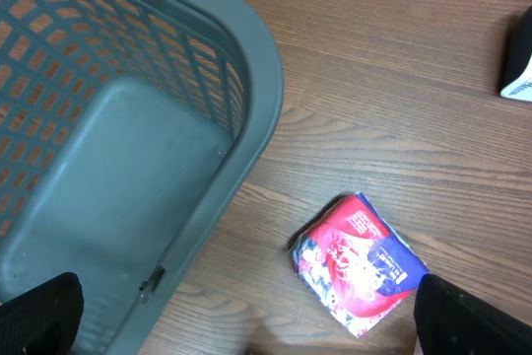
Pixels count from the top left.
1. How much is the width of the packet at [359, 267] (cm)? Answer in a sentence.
The span of the packet at [359, 267] from edge to edge is 13.2 cm.
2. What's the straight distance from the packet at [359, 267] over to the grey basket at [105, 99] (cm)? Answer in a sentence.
The segment joining the packet at [359, 267] and the grey basket at [105, 99] has a length of 40.6 cm.
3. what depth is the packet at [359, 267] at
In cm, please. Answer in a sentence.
The packet at [359, 267] lies at roughly 37.6 cm from the camera.
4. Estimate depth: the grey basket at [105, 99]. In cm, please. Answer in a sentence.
From the viewpoint of this photo, the grey basket at [105, 99] is 45.7 cm away.
